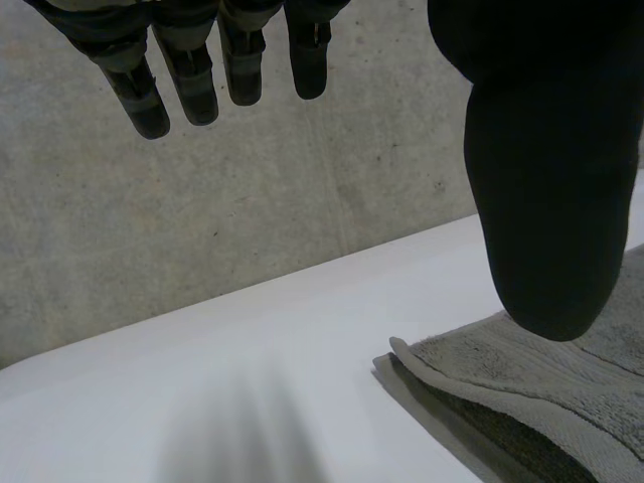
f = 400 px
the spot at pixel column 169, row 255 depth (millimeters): 618
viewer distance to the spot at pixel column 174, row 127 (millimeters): 597
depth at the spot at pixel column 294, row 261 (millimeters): 682
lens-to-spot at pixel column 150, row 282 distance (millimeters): 615
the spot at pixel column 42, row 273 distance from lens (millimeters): 568
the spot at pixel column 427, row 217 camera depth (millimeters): 752
